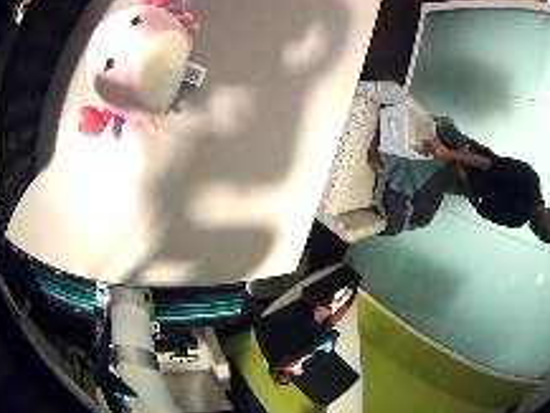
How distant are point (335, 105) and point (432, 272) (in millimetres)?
1978

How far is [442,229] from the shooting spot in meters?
1.36

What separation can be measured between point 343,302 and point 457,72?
2.35 metres

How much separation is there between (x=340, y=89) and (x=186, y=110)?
292 mm

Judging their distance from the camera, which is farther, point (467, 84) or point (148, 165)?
point (467, 84)

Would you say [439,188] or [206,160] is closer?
[206,160]

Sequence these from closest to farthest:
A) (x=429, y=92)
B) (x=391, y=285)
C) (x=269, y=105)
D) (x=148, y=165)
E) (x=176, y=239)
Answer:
(x=148, y=165) → (x=269, y=105) → (x=176, y=239) → (x=429, y=92) → (x=391, y=285)

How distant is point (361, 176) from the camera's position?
97.1 cm

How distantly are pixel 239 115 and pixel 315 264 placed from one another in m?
1.93

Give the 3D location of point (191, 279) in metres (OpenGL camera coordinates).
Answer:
(-0.167, -0.152, -0.374)

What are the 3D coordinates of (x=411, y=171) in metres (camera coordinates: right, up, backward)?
(0.850, 0.177, -0.978)

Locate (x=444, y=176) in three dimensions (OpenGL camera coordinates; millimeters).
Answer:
(1041, 117, -876)

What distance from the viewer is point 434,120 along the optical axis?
2.658 ft

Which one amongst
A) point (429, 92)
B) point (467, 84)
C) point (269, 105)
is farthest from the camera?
point (429, 92)

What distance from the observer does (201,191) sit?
0.983 ft

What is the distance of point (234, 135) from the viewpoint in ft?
0.91

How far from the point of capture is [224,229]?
1.159ft

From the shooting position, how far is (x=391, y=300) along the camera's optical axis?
6.025 feet

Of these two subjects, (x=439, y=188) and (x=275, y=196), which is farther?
(x=439, y=188)

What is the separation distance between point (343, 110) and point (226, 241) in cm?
35.5

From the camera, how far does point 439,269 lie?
1387 mm

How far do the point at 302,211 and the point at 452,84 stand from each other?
2.09 metres

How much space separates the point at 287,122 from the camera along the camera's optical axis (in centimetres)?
30.5
